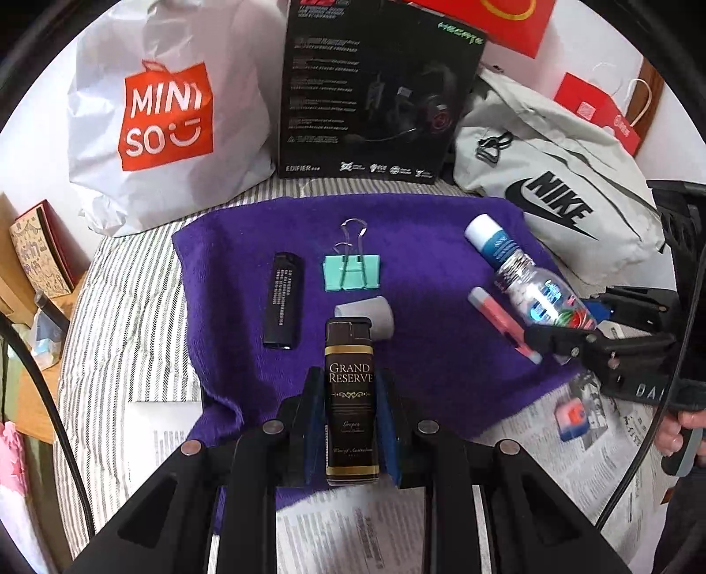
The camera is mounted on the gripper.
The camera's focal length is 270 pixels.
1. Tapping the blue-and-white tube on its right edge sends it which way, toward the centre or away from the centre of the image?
toward the centre
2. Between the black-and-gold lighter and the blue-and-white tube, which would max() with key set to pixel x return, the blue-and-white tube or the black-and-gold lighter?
the blue-and-white tube
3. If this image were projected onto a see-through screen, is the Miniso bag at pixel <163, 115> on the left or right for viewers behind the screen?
right
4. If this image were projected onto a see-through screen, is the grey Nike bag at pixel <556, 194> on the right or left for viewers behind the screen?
left
